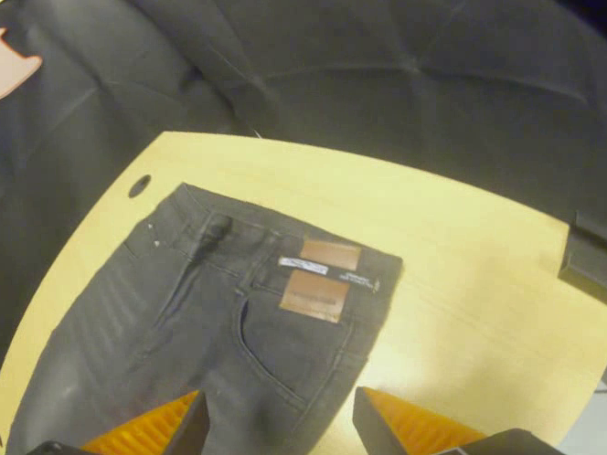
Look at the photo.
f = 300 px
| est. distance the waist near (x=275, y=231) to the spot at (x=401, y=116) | 422 millimeters. |
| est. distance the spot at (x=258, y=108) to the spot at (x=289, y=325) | 672 millimeters. |
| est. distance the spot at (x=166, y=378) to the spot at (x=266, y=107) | 693 millimeters. |
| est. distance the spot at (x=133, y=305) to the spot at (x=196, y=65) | 707 millimeters. |
